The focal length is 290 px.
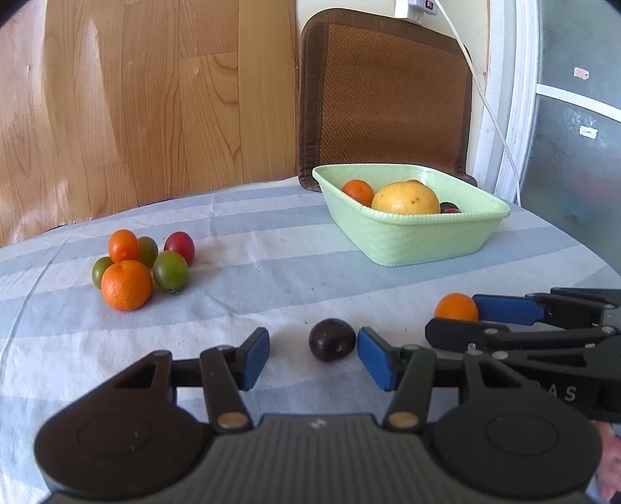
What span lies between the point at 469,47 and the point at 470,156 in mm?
265

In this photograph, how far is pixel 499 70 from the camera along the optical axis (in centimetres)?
43.5

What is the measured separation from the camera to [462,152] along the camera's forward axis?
55.2 cm

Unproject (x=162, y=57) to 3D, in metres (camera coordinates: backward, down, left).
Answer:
(-0.293, -0.305, 0.227)

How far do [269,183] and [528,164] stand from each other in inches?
21.38

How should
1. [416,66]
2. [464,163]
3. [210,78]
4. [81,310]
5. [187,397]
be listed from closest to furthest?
[187,397]
[81,310]
[210,78]
[416,66]
[464,163]

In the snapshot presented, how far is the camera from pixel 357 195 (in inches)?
12.40

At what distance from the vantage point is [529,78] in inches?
14.74

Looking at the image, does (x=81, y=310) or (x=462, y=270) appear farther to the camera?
(x=462, y=270)

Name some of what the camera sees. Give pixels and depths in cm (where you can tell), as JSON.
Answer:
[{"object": "white cable", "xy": [485, 101]}, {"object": "orange fruit", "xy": [456, 306], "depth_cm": 16.7}, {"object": "light green basket", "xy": [419, 237], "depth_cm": 21.7}, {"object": "dark purple plum", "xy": [332, 340], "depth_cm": 14.8}]

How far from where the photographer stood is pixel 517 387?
64mm

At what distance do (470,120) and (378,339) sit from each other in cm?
62.2

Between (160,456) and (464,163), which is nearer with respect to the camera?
(160,456)

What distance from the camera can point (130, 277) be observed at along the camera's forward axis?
0.17 metres

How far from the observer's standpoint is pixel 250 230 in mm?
293

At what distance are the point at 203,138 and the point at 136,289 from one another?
0.30m

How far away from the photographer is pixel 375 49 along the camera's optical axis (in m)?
0.36

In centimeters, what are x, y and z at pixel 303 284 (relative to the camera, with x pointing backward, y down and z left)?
(-21.8, 1.3, 1.1)
